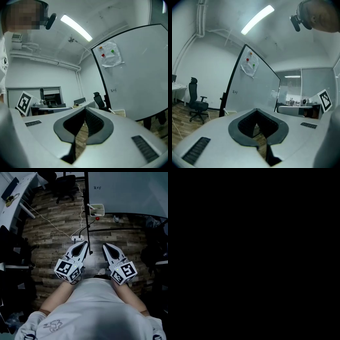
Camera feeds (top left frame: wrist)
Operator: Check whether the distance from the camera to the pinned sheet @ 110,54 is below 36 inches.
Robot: yep
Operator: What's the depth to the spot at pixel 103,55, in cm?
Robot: Roughly 45.0 centimeters from the viewpoint.
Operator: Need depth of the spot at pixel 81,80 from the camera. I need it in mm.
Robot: Looks like 3140 millimeters.
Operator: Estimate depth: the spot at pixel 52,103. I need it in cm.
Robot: The depth is 102.9 centimeters.
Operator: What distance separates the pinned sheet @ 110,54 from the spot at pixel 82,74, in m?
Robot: I get 2.769 meters.
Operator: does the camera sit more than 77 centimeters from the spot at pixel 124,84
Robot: nope
